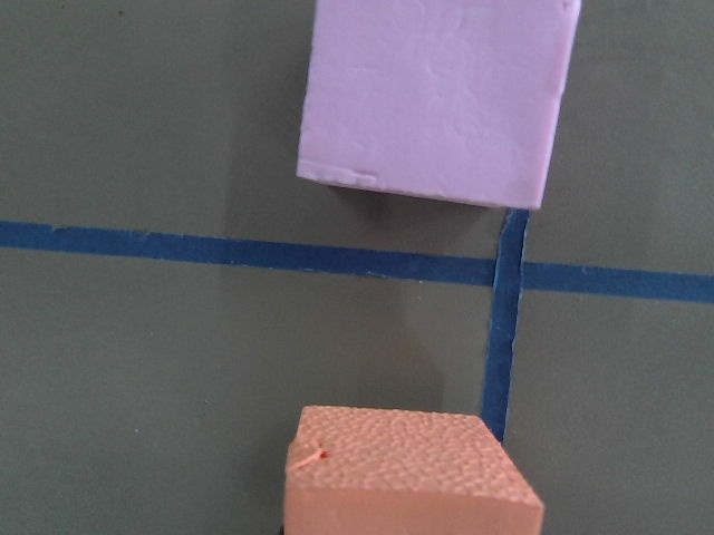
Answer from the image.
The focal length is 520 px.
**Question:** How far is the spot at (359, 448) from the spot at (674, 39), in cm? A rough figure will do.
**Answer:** 16

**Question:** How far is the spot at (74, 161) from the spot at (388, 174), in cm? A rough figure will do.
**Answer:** 12

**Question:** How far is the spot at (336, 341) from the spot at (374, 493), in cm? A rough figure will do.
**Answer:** 8

